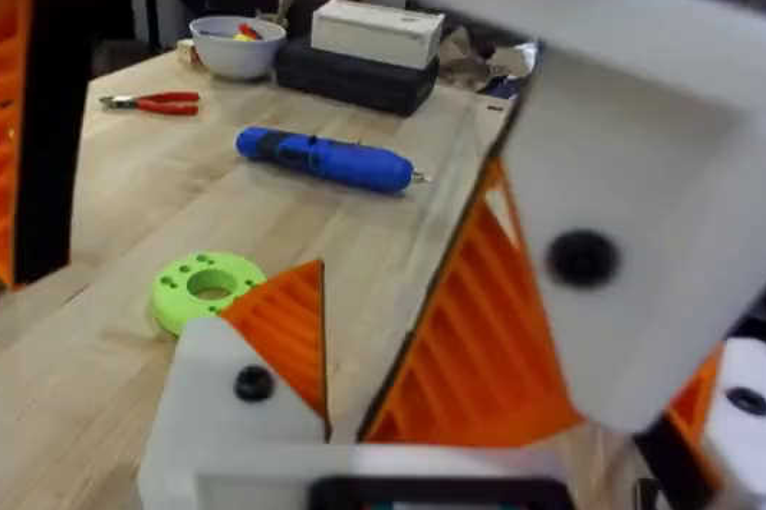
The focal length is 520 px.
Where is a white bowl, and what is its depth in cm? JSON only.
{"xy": [234, 43], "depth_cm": 78.6}
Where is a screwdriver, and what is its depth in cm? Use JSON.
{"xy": [325, 157], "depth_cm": 57.9}
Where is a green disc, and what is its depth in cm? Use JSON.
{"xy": [209, 288], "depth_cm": 42.4}
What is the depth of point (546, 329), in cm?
11.1
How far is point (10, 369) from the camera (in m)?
0.346
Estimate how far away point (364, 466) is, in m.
0.093
